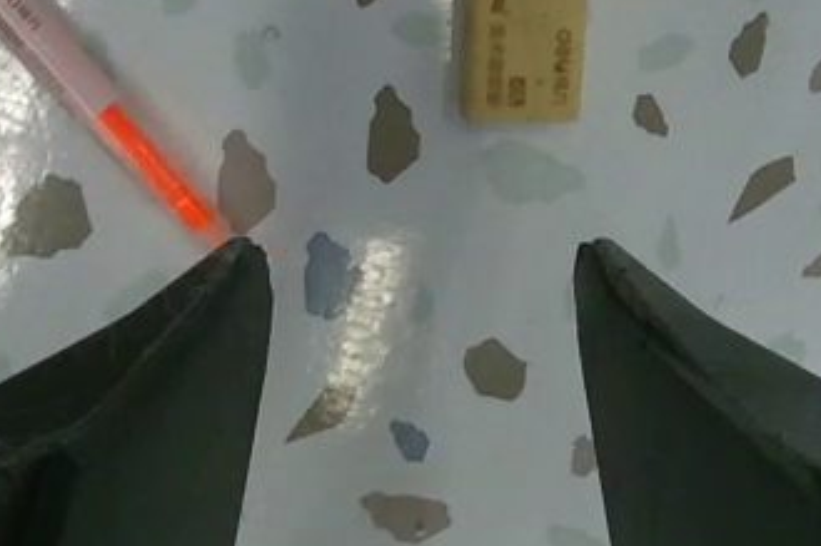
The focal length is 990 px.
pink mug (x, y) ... No pink mug in this image
